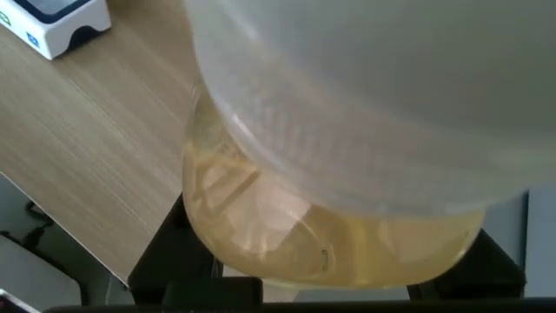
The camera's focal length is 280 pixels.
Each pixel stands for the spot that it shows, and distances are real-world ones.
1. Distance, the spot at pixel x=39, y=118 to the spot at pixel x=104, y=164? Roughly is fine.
Roughly 10 cm
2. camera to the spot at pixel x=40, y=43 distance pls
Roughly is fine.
Roughly 38 cm
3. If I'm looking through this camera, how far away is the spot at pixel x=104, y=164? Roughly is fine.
Roughly 39 cm
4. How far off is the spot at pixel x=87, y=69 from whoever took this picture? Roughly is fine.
Roughly 42 cm
